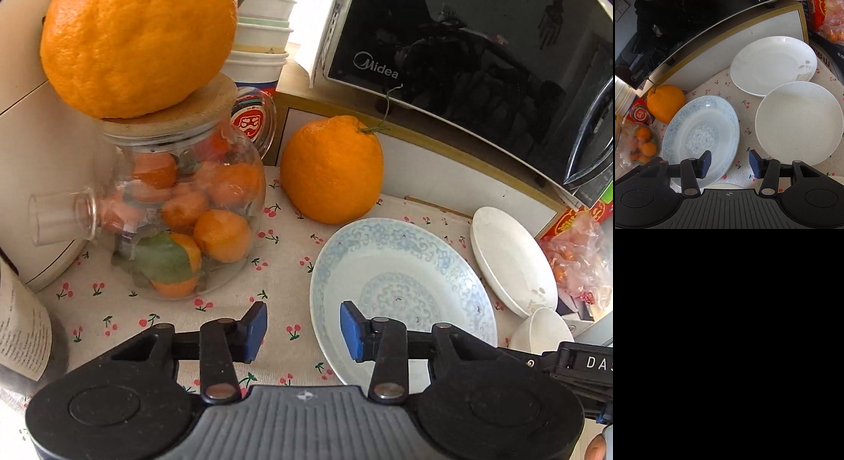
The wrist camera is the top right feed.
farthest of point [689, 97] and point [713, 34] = point [689, 97]
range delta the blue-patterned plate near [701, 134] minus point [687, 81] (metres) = -0.081
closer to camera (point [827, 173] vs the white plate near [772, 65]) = point [827, 173]
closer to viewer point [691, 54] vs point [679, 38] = point [679, 38]
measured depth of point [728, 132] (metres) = 0.226
